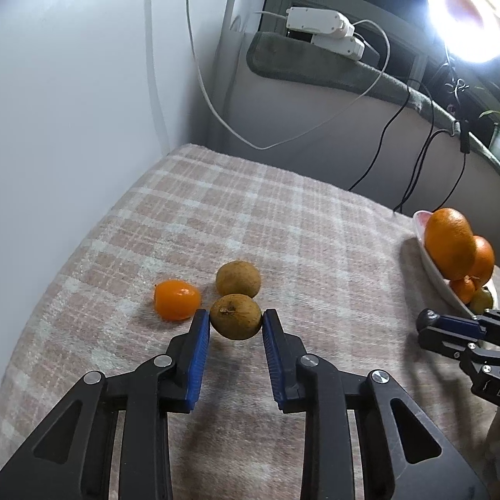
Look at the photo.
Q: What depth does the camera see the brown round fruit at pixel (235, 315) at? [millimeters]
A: It's 113 millimeters away.
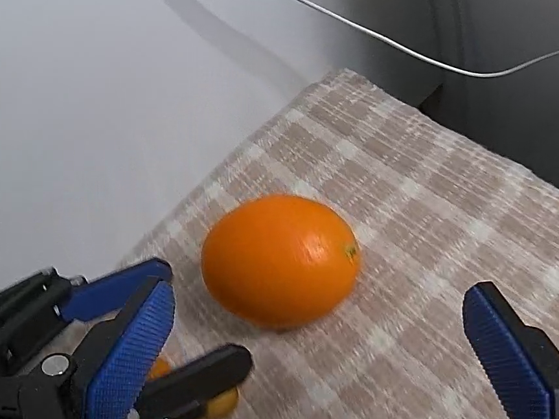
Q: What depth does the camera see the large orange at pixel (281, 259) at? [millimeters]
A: It's 163 millimeters away.
